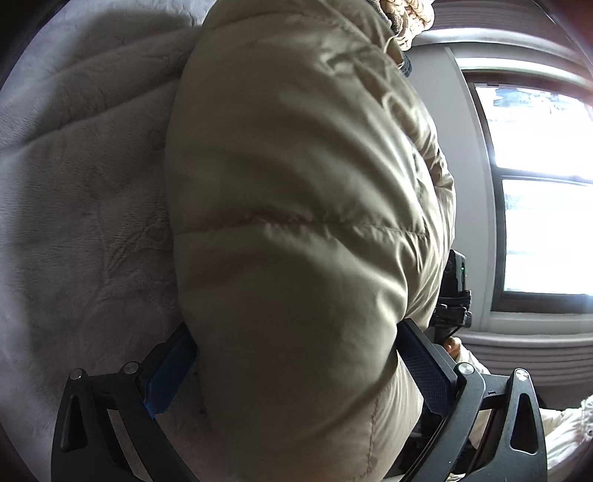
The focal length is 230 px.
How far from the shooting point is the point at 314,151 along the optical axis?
0.069 meters

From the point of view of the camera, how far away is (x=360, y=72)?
0.075m

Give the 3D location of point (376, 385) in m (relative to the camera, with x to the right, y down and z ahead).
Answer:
(0.033, 0.056, 0.082)

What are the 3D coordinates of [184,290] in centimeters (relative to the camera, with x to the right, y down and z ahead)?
(-4.5, 1.4, 8.1)

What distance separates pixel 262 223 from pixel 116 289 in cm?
7.9

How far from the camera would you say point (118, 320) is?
81mm

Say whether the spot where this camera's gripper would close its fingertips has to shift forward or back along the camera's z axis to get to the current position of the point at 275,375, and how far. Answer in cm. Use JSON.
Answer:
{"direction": "back", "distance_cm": 5.7}

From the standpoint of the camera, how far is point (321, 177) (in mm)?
70

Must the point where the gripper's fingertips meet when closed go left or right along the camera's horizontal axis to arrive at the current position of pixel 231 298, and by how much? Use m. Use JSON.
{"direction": "left", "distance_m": 0.023}

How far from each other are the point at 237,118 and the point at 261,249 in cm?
4.6

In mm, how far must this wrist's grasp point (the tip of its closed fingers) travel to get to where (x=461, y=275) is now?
175

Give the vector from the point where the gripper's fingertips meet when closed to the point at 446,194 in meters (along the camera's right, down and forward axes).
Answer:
(0.145, -0.093, 0.055)

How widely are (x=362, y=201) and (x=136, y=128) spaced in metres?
0.117

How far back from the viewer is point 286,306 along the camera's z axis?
2.81 inches

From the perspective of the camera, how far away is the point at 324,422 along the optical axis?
7.4 centimetres

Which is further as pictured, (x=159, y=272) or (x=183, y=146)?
(x=159, y=272)

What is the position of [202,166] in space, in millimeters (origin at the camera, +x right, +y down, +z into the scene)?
(-34, -30, 71)

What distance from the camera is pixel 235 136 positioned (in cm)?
6.7

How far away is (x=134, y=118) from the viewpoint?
0.081m

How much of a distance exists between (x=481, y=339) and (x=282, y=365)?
1.311 meters

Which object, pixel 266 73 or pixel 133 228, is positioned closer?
pixel 266 73

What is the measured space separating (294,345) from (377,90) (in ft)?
0.363

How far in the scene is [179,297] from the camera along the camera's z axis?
8.5 cm

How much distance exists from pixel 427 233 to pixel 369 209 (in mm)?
47
